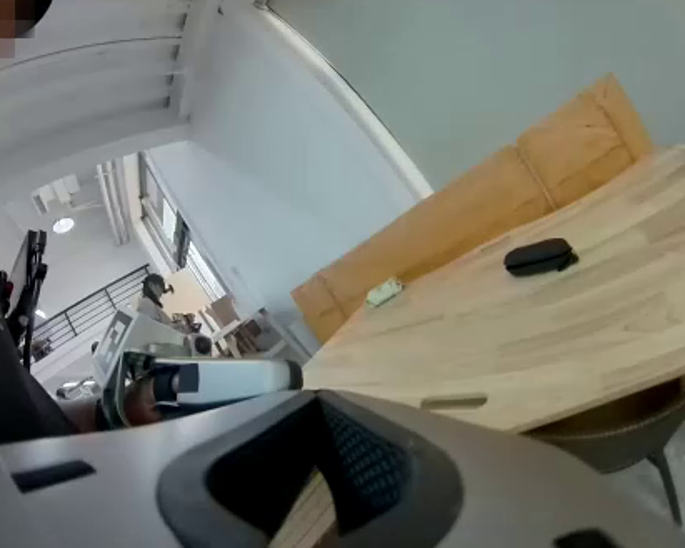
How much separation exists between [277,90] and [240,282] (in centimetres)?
180.1

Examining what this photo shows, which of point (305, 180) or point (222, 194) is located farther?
point (222, 194)

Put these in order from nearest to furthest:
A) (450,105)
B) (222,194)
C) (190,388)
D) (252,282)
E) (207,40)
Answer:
(190,388)
(450,105)
(207,40)
(222,194)
(252,282)

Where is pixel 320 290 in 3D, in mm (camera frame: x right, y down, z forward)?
(-135, 105, 1568)

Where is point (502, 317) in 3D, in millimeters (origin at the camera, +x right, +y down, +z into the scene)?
(319, 87, 462)

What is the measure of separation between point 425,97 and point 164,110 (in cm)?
207.3

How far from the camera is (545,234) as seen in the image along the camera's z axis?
61.0cm

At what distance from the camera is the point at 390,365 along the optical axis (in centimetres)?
57.5

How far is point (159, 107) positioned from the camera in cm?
155.5

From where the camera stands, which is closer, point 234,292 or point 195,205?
point 195,205

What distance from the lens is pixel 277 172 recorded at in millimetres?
1419

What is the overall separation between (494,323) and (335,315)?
1164mm

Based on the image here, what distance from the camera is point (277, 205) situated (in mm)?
1570

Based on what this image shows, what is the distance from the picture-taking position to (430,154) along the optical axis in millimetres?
1056

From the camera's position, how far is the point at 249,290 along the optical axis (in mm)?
2367

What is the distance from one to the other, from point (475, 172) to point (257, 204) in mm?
1396

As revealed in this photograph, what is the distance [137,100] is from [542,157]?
2529mm

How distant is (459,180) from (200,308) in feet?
10.74

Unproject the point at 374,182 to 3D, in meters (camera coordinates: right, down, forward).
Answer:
(0.147, -0.412, 1.094)

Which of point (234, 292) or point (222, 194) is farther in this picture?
point (234, 292)

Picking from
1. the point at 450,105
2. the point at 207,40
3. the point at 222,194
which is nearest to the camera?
the point at 450,105

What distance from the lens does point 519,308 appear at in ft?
1.47

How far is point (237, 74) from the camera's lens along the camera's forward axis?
3.953ft
